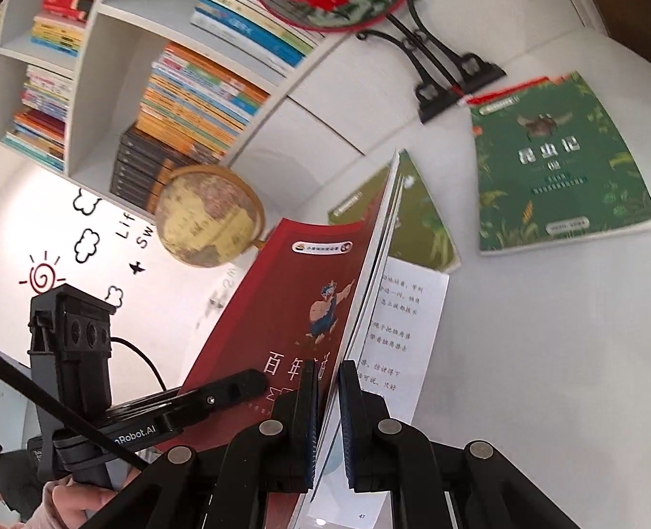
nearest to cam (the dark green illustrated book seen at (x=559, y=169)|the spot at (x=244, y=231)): dark green illustrated book seen at (x=559, y=169)
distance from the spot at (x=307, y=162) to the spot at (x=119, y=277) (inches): 63.1
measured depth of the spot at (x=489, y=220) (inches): 9.2
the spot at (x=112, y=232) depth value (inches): 61.7
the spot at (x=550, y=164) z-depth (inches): 7.8
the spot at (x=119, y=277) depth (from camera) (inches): 59.2
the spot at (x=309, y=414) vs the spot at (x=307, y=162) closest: spot at (x=309, y=414)
